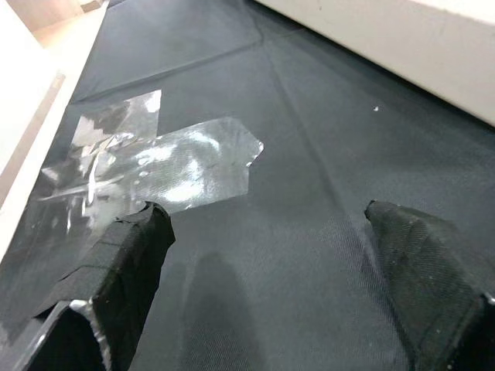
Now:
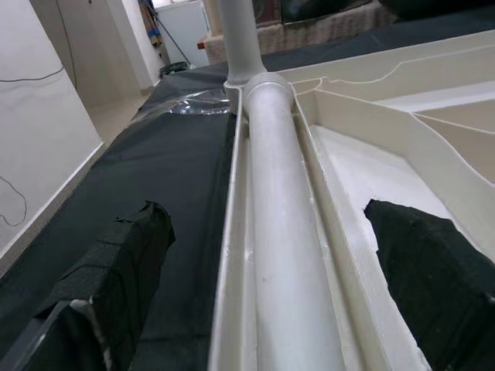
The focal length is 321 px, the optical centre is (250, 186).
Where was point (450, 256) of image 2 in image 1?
on the gripper
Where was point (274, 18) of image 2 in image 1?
out of view
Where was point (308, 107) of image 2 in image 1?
out of view
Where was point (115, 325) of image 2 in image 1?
on the gripper
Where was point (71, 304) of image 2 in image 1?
on the gripper
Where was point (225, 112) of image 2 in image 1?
out of view
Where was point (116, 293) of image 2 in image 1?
on the gripper
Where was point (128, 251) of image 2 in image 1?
on the gripper
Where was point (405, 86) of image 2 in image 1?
out of view
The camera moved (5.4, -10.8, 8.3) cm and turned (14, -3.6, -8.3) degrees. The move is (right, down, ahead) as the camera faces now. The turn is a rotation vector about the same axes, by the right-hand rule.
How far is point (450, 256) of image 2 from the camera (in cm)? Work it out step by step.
Same point in image 1: it moves with the camera, so can't triangulate
Depth ≈ 6.6 cm
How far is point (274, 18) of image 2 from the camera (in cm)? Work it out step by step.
Same point in image 1: out of view, so can't triangulate
Depth ≈ 93.0 cm
